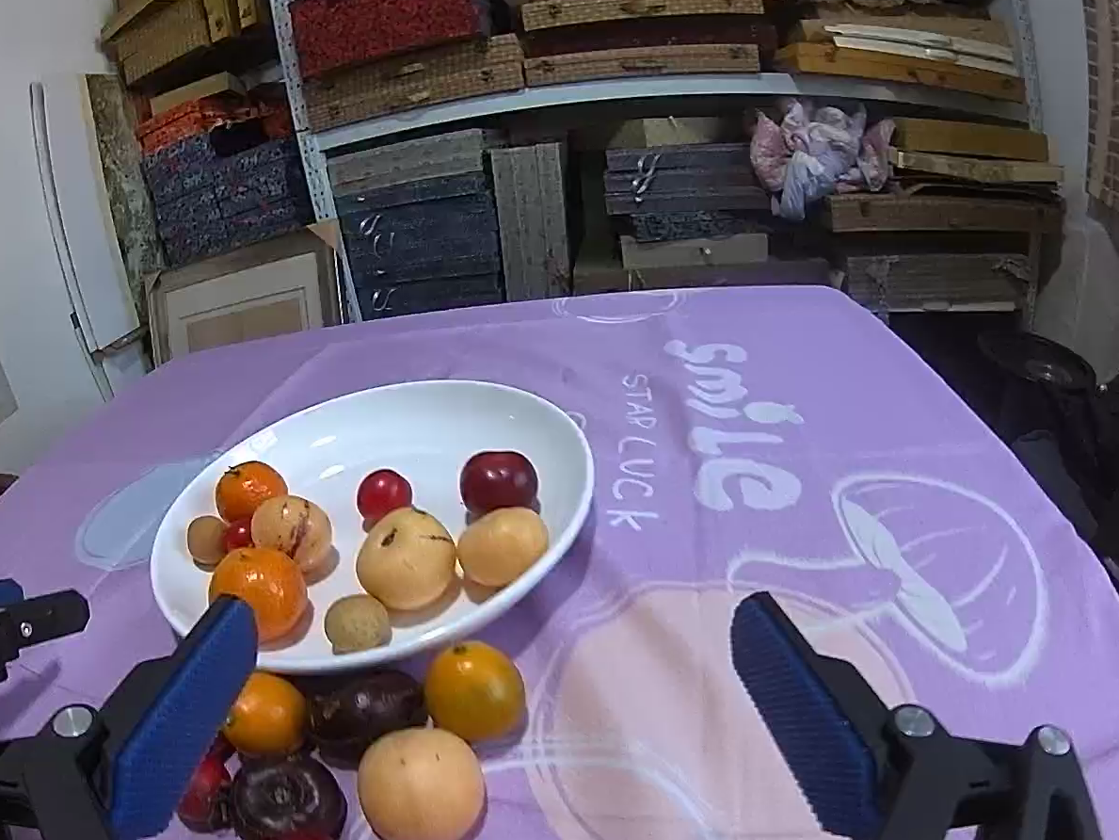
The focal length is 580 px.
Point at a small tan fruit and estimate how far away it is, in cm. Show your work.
Position in the image: (503, 542)
Endpoints: (463, 570), (542, 521)
Span in the image = √((542 − 463)² + (570 − 521)²) = 93 px
Real span ≈ 4.2 cm
Depth = focal length × real span ÷ span in the image = 580 × 4.2 ÷ 93 = 26.2 cm
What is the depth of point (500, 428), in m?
0.377
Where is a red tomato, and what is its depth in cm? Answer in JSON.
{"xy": [384, 492], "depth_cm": 31.5}
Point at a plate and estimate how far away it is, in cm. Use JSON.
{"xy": [425, 428], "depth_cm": 40.6}
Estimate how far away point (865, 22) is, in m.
0.867
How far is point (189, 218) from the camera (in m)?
1.470
